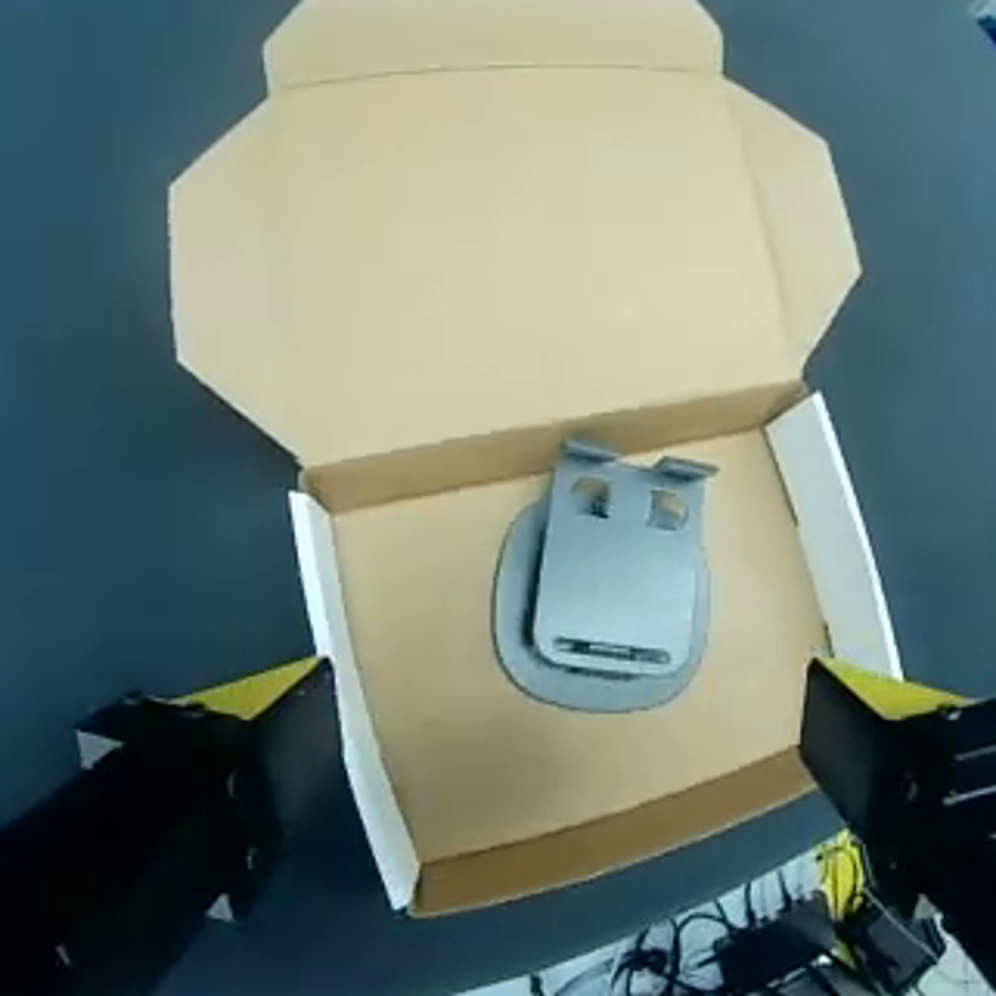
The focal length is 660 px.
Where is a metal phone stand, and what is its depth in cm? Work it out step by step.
Position in the image: (603, 581)
Opposite edges: (585, 708), (624, 460)
Apparent size = √((624 - 585)² + (708 - 460)²) = 251 px
Actual size ≈ 9.7 cm
Depth = focal length × actual size / apparent size = 660 × 9.7 / 251 = 25.5 cm
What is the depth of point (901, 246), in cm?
34.5
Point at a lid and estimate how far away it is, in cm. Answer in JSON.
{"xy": [494, 231], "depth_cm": 22.5}
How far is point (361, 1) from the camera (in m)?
0.195
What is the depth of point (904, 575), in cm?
28.0
